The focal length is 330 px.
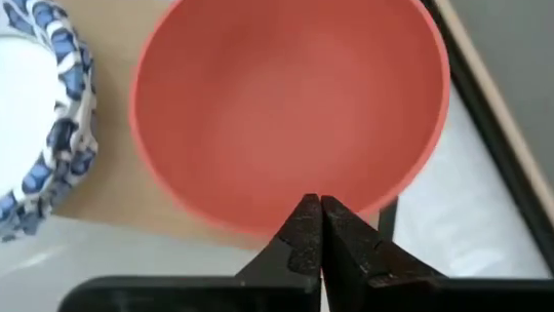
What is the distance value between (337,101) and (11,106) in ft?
0.87

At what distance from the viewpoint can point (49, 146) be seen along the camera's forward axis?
210mm

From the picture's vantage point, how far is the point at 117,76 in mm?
300

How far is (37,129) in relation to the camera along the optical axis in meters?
0.27

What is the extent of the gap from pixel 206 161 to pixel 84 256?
33.3cm

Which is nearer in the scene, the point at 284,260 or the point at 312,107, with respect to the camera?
the point at 284,260

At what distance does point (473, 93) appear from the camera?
0.41 meters

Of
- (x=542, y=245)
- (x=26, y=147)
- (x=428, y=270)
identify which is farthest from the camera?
(x=542, y=245)

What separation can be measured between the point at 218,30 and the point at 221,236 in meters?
0.15

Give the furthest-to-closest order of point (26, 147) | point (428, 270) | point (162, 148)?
point (26, 147), point (162, 148), point (428, 270)

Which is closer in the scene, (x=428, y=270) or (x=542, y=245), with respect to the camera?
(x=428, y=270)

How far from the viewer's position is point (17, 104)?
27.7cm

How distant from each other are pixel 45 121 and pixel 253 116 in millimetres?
174

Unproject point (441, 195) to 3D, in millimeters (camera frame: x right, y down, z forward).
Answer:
(204, 49, 405)

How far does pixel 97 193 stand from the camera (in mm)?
276

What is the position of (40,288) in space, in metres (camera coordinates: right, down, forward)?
(-0.305, 0.171, 0.432)

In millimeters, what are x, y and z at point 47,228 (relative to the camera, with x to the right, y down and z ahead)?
(-306, 96, 446)

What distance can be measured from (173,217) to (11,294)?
1.092 feet

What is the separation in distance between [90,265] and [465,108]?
52.6 cm

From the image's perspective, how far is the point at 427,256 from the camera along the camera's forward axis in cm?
39.3

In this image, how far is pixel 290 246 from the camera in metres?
0.07

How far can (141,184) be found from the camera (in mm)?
276

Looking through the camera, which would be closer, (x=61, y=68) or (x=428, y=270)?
(x=428, y=270)
